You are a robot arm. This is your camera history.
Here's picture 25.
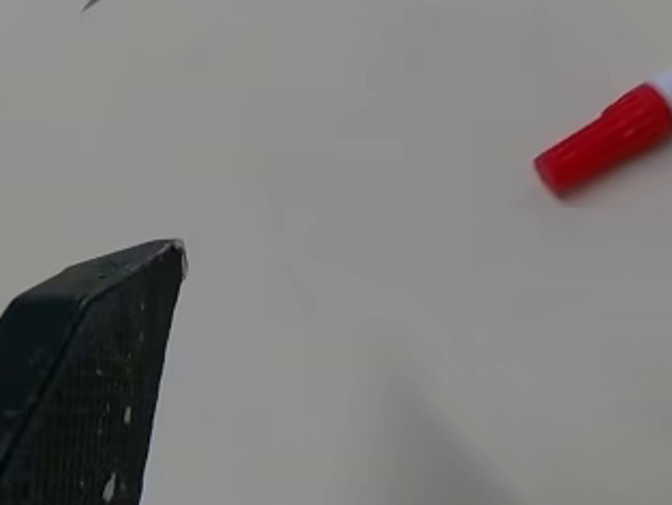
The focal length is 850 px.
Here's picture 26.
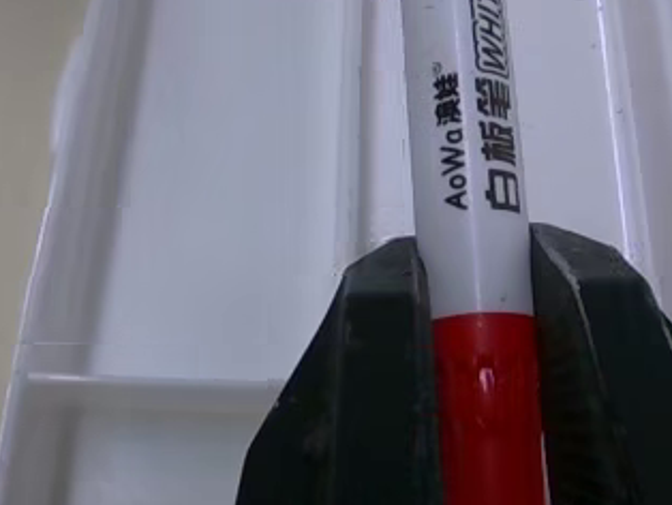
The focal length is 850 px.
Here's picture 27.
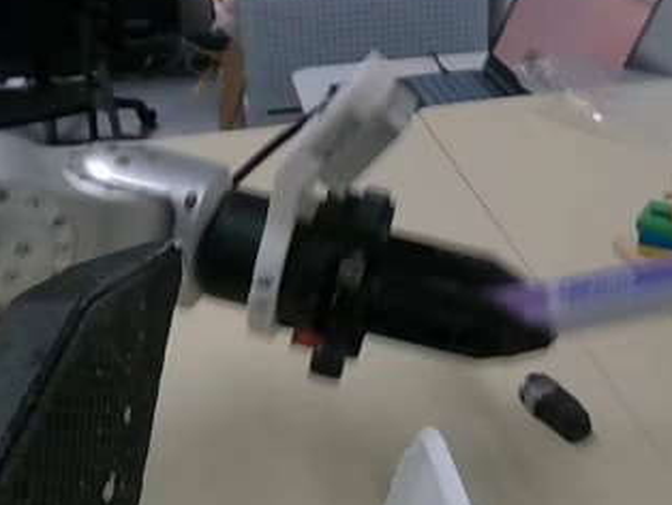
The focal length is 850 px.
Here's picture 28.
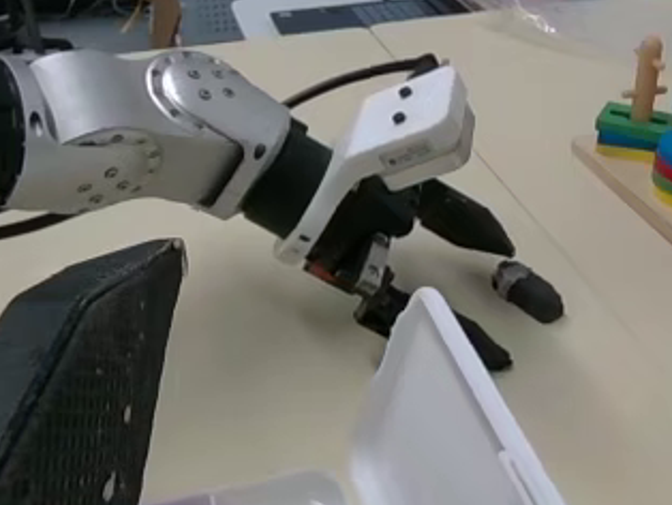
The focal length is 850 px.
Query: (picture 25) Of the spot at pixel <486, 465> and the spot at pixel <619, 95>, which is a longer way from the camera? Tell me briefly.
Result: The spot at pixel <619, 95> is more distant.
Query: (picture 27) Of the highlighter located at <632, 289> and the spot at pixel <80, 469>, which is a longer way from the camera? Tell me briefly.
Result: The highlighter located at <632, 289>, I'd say.
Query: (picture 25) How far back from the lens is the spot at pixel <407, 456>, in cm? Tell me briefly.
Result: Approximately 16.6 cm.
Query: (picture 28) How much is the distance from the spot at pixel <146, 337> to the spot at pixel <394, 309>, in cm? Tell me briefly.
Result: That's roughly 30.1 cm.
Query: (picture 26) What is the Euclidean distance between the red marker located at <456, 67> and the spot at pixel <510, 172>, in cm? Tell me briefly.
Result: Somewhere around 1.3 cm.
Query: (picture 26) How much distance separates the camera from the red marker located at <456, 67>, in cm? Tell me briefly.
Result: 9.5 cm from the camera.
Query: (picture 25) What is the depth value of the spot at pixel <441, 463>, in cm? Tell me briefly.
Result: Looks like 16.4 cm.
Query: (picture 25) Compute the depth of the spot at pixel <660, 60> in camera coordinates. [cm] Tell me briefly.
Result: Estimated at 20.3 cm.
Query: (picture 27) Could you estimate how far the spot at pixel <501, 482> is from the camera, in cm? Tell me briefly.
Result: I'd estimate 39.6 cm.
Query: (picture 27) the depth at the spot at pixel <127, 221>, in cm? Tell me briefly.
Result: Around 31.5 cm.
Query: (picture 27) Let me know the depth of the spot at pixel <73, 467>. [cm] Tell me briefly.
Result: Somewhere near 7.4 cm.
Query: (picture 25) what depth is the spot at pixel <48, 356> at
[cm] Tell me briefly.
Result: I'd estimate 7.0 cm.
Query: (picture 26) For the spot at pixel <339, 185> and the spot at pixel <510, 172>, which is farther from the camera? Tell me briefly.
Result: The spot at pixel <339, 185> is the more distant one.
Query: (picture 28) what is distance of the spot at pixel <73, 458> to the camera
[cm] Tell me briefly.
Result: It's roughly 7.4 cm from the lens.
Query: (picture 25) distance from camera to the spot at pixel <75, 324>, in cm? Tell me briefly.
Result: About 7.4 cm.
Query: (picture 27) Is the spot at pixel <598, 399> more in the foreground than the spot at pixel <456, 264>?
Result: Nope.
